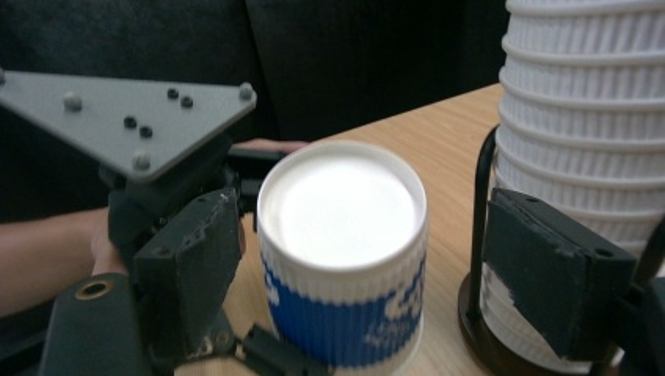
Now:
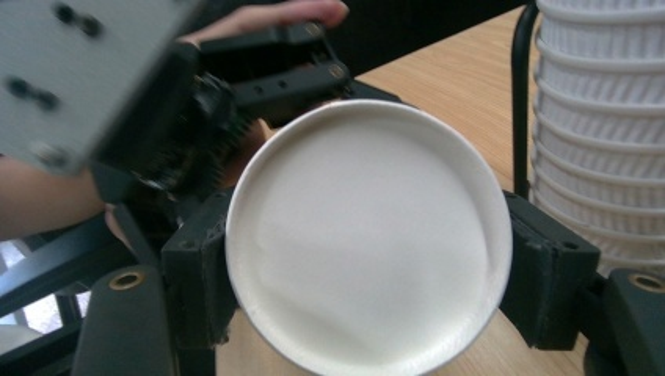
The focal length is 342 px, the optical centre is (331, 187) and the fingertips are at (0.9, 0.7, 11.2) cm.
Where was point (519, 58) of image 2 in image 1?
[482, 176]
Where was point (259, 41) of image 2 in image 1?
[266, 157]
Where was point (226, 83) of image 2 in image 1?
[238, 175]
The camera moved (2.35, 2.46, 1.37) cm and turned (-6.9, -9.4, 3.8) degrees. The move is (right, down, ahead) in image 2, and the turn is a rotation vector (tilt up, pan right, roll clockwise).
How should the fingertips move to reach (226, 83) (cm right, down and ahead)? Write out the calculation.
Match in image 1: (238, 175)
Lens distortion: small
With the camera's turn undone = (238, 175) rotated by (6.9, 9.4, -3.8) degrees = (294, 139)
Disparity in x = 294 - 226 = 68 px
Pixels from centre = 294 - 331 = -37 px
Depth = (focal length * move right - pixels from centre * move ahead) / disparity = (342 * 2.35 - (-37) * 1.37) / 68 = (803.7 - (-50.69)) / 68 = 854.39 / 68 = 12.6 cm
Right of the camera = (x - centre x) * depth / focal length = (226 - 331) * 12.6 / 342 = -3.9 cm
Down from the camera = (y - centre y) * depth / focal length = (83 - 187) * 12.6 / 342 = -3.8 cm
From the fingertips = (right, down, depth) - fingertips = (-3.9, -3.8, 12.6) - (0.9, 0.7, 11.2) = (-4.8, -4.5, 1.4) cm
Is that point where the fingertips would close? no
